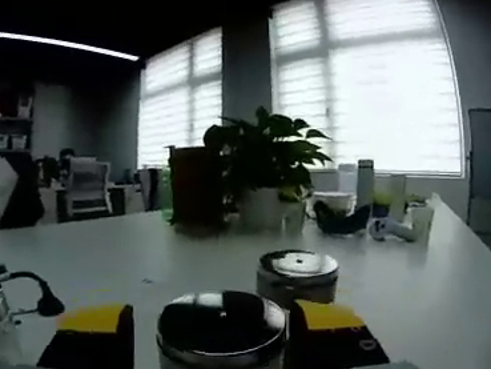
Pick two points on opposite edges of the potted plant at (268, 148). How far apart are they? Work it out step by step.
Physical size ≈ 31.1 cm
Opposite edges: (226, 197), (294, 118)
Size in pixels = √((294 - 226)² + (197 - 118)²) = 104 px
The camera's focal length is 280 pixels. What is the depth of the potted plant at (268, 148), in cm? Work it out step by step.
Distance = focal length · physical size / size in pixels = 280 · 31.1 / 104 = 83.7 cm
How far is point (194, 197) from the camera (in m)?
0.90
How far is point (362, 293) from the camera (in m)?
0.35
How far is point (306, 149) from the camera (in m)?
0.77
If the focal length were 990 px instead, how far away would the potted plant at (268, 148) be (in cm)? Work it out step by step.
Distance = focal length · physical size / size in pixels = 990 · 31.1 / 104 = 296.0 cm
